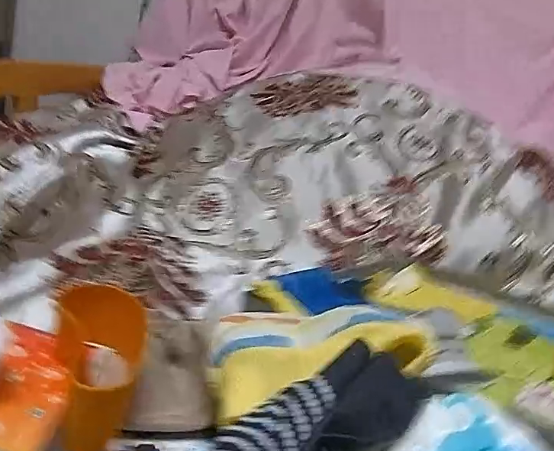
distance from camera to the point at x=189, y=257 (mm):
541
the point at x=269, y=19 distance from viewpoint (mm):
1141
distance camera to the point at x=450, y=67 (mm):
1020
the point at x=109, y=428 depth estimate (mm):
227
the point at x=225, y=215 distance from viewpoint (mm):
635
